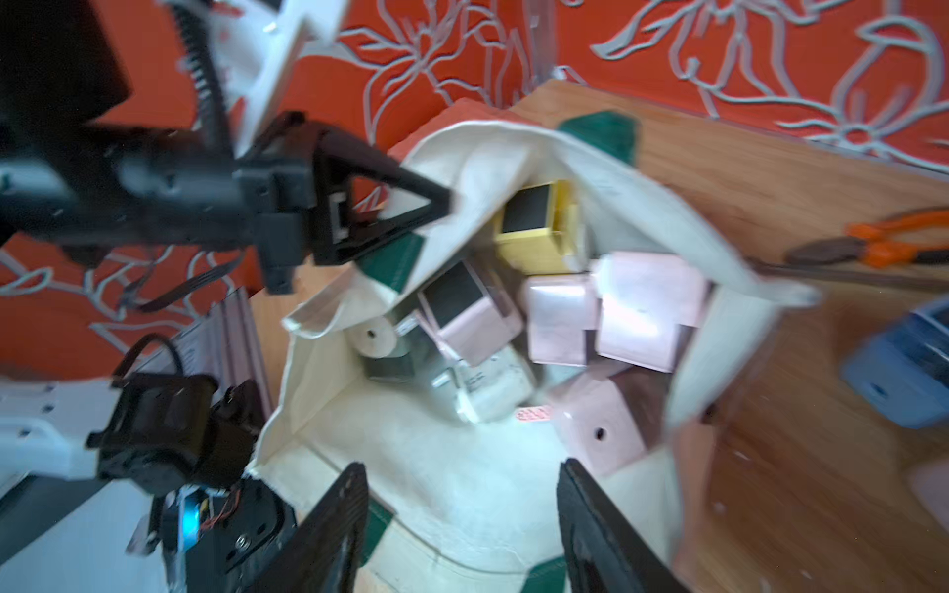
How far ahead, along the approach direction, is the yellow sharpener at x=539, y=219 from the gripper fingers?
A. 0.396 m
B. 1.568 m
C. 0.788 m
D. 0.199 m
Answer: D
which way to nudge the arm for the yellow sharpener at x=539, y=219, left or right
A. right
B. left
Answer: A
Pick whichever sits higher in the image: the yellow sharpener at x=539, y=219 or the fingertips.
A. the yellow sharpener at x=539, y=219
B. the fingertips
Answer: A
